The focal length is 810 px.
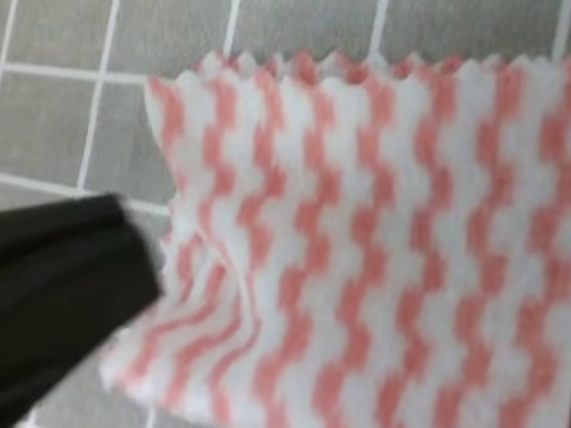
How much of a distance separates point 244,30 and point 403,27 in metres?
0.049

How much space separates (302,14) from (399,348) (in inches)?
3.78

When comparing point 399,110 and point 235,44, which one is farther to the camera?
point 235,44

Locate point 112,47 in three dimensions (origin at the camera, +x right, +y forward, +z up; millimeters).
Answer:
(-55, 264, 53)

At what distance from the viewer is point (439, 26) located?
207 millimetres

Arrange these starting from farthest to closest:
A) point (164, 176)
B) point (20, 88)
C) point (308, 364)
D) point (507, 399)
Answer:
1. point (20, 88)
2. point (164, 176)
3. point (308, 364)
4. point (507, 399)

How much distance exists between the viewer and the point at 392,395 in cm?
19.8

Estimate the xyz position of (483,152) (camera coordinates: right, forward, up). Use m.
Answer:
(0.048, 0.196, 0.015)

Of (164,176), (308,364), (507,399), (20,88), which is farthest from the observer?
(20,88)

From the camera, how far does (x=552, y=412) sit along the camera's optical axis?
7.05 inches

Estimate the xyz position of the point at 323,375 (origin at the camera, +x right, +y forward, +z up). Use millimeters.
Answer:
(10, 208, -42)

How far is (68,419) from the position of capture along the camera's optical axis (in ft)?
0.825

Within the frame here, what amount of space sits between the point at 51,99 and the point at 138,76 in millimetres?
37

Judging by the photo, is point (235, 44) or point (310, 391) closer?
point (310, 391)

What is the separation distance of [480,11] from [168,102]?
0.096 m

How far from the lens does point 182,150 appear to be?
242 millimetres

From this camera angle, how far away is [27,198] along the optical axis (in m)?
0.276

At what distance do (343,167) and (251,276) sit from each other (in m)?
0.040

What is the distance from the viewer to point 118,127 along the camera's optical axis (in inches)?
10.14

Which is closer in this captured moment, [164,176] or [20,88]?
[164,176]

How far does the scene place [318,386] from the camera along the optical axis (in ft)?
0.683

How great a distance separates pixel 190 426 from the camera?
0.749 feet

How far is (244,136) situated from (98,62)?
0.065m
